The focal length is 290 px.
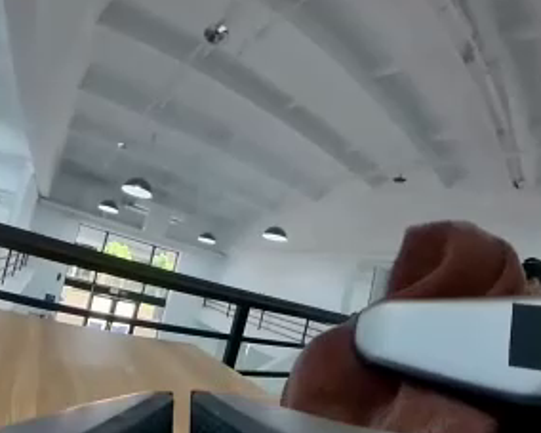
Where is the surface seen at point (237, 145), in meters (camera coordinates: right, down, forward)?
(-0.606, -1.367, 5.564)

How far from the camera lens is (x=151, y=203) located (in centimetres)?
716.5

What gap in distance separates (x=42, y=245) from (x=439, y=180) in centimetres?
615.6

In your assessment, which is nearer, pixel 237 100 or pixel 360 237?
pixel 237 100

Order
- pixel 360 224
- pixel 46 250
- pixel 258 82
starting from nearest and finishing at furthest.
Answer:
1. pixel 46 250
2. pixel 258 82
3. pixel 360 224

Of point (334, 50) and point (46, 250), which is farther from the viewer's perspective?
point (334, 50)

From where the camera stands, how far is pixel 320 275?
24.445ft

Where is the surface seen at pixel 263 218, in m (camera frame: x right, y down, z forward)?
(-0.175, 0.047, 8.140)

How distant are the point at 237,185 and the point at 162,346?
251.02 inches

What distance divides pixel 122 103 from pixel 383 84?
154.35 inches

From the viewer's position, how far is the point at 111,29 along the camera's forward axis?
116.31 inches

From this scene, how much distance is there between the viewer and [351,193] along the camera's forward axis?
6808 millimetres

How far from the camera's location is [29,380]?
0.34m

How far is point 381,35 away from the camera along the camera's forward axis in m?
2.83

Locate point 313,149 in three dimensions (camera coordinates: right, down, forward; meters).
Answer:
(0.786, -1.198, 5.361)

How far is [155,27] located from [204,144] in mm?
2481

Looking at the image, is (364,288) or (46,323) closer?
(46,323)

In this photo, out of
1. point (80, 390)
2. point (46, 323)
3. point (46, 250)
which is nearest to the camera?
point (80, 390)

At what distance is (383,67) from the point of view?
3.26 metres

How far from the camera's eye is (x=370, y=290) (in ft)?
22.67

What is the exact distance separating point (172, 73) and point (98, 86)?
1.38 metres

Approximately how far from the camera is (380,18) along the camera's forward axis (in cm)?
263.3

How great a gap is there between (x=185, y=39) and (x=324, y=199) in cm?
480.9
